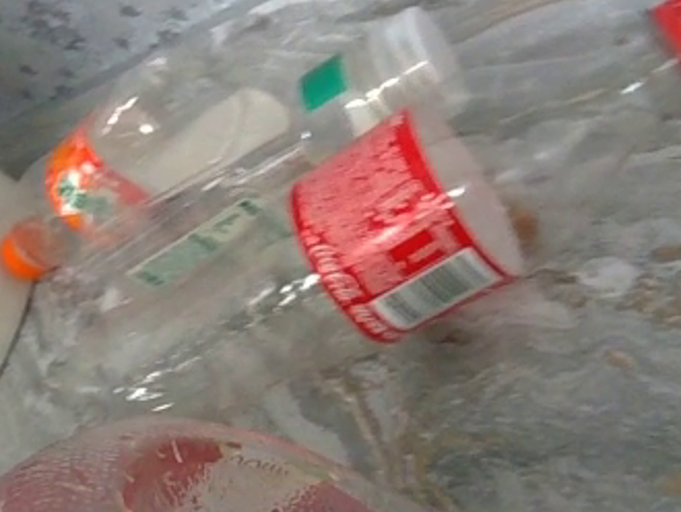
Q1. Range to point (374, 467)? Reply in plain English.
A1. Depth: 266 mm.

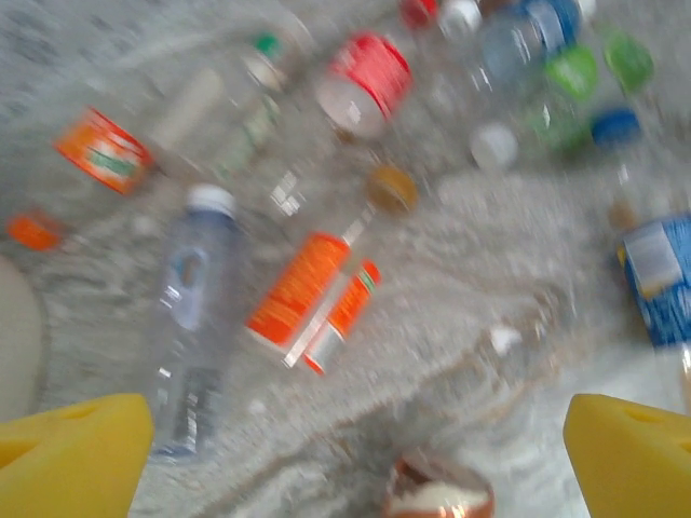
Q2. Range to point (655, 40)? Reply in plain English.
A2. Depth: 381 mm.

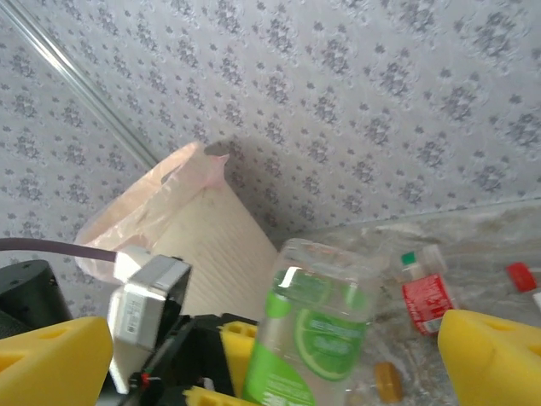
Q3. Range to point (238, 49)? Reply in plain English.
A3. Depth: 522 mm.

